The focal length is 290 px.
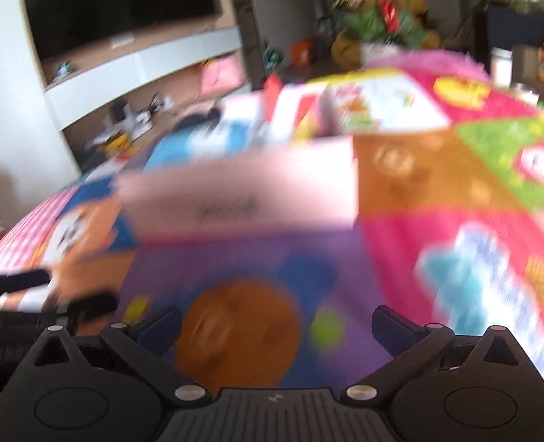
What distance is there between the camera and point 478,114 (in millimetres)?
349

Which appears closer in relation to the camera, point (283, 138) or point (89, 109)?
point (283, 138)

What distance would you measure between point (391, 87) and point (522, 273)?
15.91 inches

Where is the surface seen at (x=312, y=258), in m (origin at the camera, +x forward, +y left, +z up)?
(0.199, -0.028, -0.026)

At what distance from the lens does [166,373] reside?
0.061 meters

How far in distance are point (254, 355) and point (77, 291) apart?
18.3cm

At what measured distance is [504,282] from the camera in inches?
5.90

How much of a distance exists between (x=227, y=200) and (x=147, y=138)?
1489 millimetres

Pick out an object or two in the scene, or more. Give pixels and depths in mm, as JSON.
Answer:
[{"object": "box", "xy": [241, 194], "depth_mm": 216}]

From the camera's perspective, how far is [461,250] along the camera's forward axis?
0.177 metres

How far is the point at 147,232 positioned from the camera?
0.828 ft

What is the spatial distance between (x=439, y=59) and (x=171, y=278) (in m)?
0.775

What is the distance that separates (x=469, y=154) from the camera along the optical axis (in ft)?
0.973

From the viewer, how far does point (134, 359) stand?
0.213 ft

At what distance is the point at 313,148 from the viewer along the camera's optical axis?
7.47 inches

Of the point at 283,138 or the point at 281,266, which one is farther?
the point at 283,138

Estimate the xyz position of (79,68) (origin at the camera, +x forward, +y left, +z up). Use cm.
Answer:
(109.1, 97.7, 79.3)

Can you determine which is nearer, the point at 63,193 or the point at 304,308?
the point at 304,308
